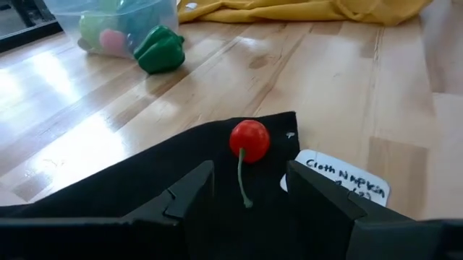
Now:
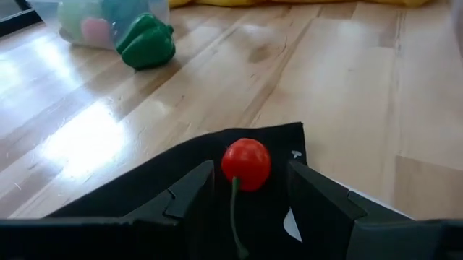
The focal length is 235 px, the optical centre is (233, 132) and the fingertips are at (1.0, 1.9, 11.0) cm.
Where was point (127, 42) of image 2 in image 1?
[144, 49]
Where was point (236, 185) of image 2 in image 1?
[242, 154]
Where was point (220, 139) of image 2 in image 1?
[227, 125]
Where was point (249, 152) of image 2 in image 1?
[252, 130]
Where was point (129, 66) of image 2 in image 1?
[144, 70]
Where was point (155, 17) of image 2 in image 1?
[168, 29]
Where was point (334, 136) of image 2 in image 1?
[321, 123]
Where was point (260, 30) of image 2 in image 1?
[259, 43]
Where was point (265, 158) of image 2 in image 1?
[266, 136]
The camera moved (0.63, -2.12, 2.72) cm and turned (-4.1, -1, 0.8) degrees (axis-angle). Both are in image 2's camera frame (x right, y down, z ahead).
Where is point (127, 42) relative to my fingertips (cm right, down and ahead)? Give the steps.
Same point in image 1: (144, 49)
Lens distortion: small
With the camera's turn undone = (144, 49) rotated by (4.1, 1, -0.8) degrees = (145, 31)
Shift in x = 145 - 127 = 18 px
Pixels from centre = 145 - 233 = -88 px
Depth = (focal length · move right - pixels from centre · move ahead) / shift = (235 · 0.63 - (-88) · 2.72) / 18 = (148.05 - (-239.36)) / 18 = 387.41 / 18 = 21.5 cm
Right of the camera = (x - centre x) · depth / focal length = (127 - 233) · 21.5 / 235 = -9.7 cm
Down from the camera = (y - centre y) · depth / focal length = (42 - 132) · 21.5 / 235 = -8.2 cm
Offset = (right, down, depth) - fingertips = (-9.7, -8.2, 21.5) - (1.0, 1.9, 11.0) = (-10.7, -10.1, 10.5) cm
Between the fingers? no
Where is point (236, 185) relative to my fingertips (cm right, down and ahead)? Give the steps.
Same point in image 1: (242, 154)
Lens distortion: small
With the camera's turn undone = (242, 154) rotated by (4.1, 1, -0.8) degrees = (246, 137)
Shift in y = 137 - 185 = -48 px
Pixels from centre = 137 - 132 = 5 px
Depth = (focal length · move down - pixels from centre · move ahead) / shift = (235 · (-2.12) - 5 · 2.72) / (-48) = (-498.2 - 13.6) / (-48) = -511.8 / (-48) = 10.7 cm
Right of the camera = (x - centre x) · depth / focal length = (236 - 233) · 10.7 / 235 = 0.1 cm
Down from the camera = (y - centre y) · depth / focal length = (185 - 132) · 10.7 / 235 = 2.4 cm
Offset = (right, down, depth) - fingertips = (0.1, 2.4, 10.7) - (1.0, 1.9, 11.0) = (-0.9, 0.5, -0.3) cm
Between the fingers? yes
